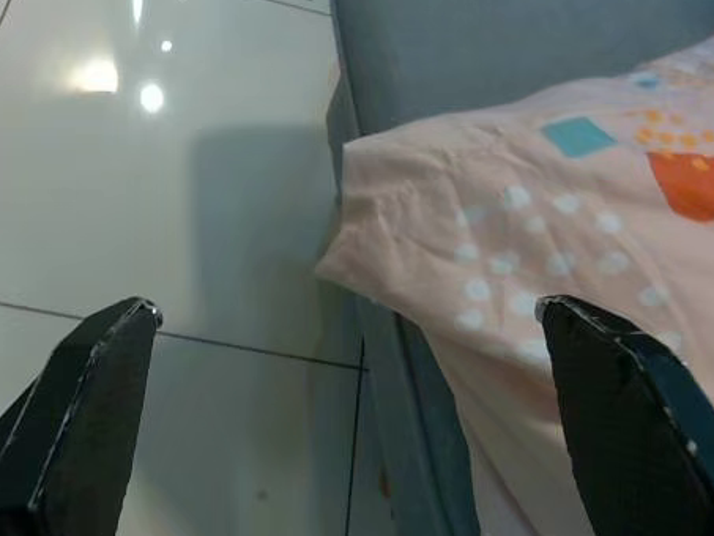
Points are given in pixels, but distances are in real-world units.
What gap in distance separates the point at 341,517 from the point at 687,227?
60.3 centimetres

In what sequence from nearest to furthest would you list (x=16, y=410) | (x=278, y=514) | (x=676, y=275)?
1. (x=16, y=410)
2. (x=676, y=275)
3. (x=278, y=514)

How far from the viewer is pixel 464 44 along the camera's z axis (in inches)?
22.09

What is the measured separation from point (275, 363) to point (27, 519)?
787mm

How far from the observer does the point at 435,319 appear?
0.337 m

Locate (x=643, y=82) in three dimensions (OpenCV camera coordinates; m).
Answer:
(0.195, -0.127, 0.453)

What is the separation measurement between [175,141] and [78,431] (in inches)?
33.92

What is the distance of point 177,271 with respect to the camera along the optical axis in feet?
2.739

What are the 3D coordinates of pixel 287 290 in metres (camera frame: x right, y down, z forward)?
(-0.096, 0.031, 0.874)

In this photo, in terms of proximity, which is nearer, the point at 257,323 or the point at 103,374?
the point at 103,374

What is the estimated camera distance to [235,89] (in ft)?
3.069

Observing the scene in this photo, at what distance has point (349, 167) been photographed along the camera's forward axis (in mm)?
381

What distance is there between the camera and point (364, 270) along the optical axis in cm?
36.8

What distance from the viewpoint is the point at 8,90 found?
83.5 centimetres

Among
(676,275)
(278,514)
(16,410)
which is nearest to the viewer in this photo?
(16,410)

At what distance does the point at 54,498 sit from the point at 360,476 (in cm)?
80.2

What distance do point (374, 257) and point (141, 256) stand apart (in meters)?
0.546

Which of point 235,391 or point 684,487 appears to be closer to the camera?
point 684,487

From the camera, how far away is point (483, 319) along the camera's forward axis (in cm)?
32.7

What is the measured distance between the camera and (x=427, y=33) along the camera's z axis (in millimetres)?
557

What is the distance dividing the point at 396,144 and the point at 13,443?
0.319 m

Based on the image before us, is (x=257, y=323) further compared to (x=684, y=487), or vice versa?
(x=257, y=323)

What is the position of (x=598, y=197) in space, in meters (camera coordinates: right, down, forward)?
(0.124, -0.036, 0.342)
